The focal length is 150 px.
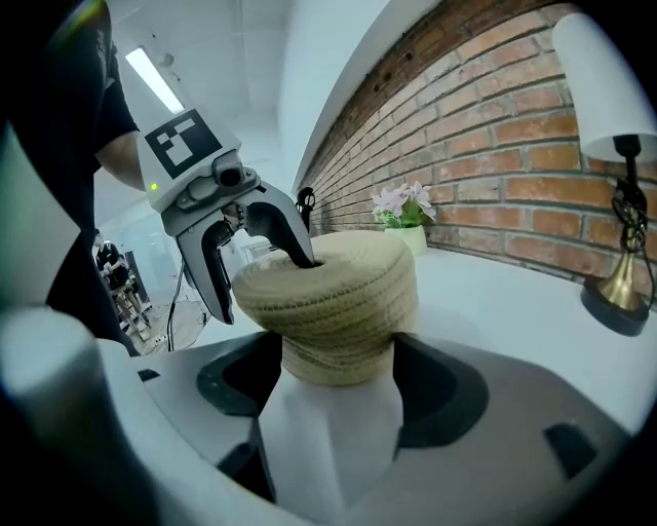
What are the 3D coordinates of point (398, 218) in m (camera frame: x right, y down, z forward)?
(0.189, -0.116, 0.403)

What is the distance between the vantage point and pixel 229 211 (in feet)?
0.481

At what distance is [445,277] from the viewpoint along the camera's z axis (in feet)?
0.868

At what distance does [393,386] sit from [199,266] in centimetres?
20.3

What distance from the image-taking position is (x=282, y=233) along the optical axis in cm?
16.8

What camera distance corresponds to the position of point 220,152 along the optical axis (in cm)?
10.3

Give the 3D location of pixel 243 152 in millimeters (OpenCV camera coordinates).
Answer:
(-1586, -1957, 2275)

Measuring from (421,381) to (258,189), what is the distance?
20.4 centimetres

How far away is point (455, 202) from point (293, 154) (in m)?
1.772

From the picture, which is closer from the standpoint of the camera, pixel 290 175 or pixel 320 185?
pixel 320 185

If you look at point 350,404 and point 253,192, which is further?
point 253,192

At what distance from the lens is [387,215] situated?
0.408 m

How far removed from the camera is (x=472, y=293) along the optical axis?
19.8 cm

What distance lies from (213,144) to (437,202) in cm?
50.9

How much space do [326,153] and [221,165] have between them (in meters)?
1.179

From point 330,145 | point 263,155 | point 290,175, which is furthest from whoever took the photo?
point 263,155

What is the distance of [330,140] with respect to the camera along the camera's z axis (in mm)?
921

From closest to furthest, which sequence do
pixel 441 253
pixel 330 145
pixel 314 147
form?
pixel 441 253 → pixel 330 145 → pixel 314 147

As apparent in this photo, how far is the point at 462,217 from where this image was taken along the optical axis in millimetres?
325

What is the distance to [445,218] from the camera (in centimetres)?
37.6

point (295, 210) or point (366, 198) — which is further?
point (366, 198)

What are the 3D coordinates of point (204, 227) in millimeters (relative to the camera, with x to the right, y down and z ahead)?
(-115, -30, 118)

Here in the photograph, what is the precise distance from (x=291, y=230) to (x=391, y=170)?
0.550 m
